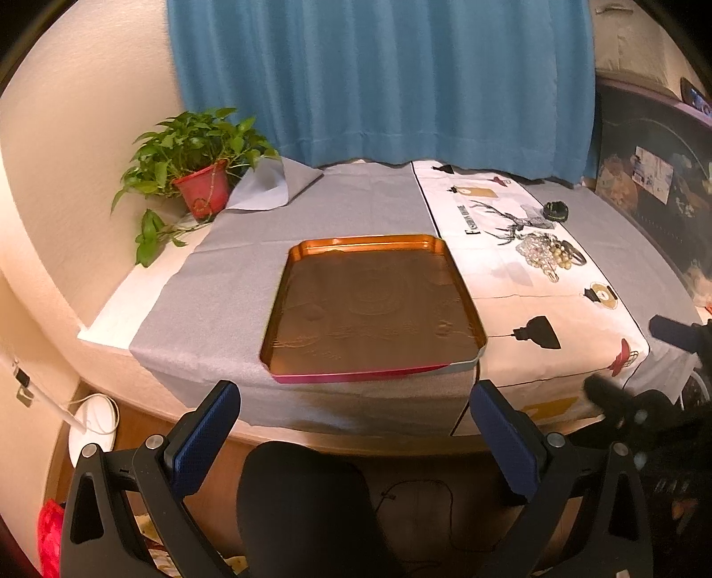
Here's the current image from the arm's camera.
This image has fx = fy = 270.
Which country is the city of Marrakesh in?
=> Morocco
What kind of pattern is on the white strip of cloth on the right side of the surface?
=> It is printed with pictures that include dark hanging lamp shapes.
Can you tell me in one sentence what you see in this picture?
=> An empty metal tray sits on a cloth-covered surface in front of a curtain, with a leafy potted plant on the left and jewellery and metal tools on the right.
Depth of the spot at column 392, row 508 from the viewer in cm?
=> 54.7 cm
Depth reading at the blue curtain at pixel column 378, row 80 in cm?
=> 55.2 cm
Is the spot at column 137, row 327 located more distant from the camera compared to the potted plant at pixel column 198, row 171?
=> No
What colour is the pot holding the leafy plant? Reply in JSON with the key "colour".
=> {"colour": "red"}
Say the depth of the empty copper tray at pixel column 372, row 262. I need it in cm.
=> 41.5 cm
